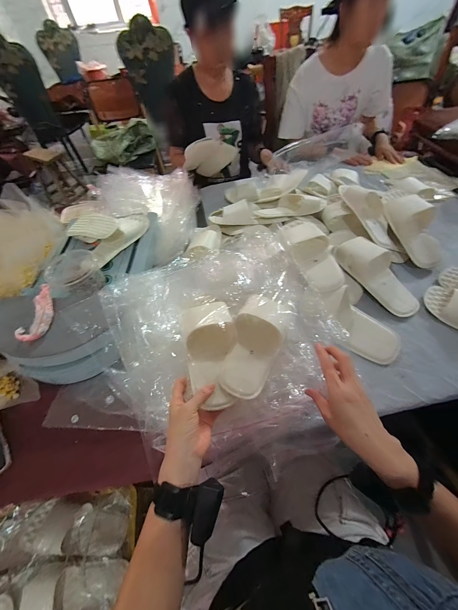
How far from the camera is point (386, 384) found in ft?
1.557

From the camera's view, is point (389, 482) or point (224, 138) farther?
point (224, 138)

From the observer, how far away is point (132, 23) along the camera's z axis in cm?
151.2

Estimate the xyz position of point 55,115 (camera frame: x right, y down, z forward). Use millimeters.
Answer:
(-1390, -1513, 1887)

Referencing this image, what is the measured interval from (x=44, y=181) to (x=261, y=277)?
7.376 feet

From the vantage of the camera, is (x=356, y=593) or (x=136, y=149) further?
(x=136, y=149)

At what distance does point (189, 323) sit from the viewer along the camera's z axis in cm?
50.3

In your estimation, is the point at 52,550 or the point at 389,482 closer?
the point at 389,482

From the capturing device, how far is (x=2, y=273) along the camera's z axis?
591 millimetres

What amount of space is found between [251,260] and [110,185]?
0.594 meters

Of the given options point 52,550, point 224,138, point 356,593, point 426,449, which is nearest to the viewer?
point 356,593

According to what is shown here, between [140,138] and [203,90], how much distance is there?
2.780ft

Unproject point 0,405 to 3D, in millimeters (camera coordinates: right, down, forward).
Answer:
(-433, 191, 448)

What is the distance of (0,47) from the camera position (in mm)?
1536

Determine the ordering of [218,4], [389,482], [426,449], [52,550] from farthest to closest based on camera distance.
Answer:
1. [218,4]
2. [426,449]
3. [52,550]
4. [389,482]

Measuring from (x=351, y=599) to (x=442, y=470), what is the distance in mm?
537

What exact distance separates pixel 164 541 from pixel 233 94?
4.250 ft

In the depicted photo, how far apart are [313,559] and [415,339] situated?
1.472 ft

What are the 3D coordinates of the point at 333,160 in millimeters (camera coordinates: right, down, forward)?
(412, -568, 927)

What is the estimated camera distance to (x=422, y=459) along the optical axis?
1.946ft

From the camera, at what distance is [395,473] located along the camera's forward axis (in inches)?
12.08

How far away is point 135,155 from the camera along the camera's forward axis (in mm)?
1585

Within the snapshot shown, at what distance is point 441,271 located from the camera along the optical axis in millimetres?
590
